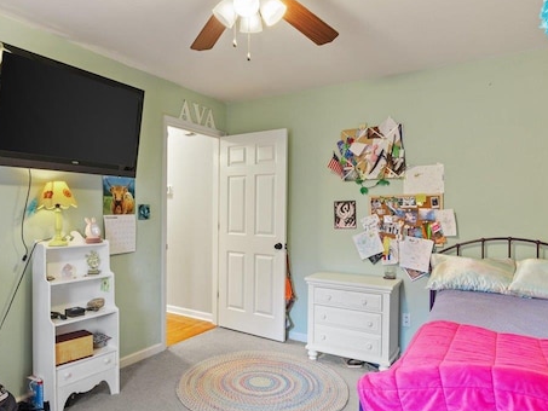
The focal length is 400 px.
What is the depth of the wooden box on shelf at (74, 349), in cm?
249.6
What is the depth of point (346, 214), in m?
3.56
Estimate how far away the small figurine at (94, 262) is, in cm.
276.0
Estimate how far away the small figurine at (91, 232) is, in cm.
271.4
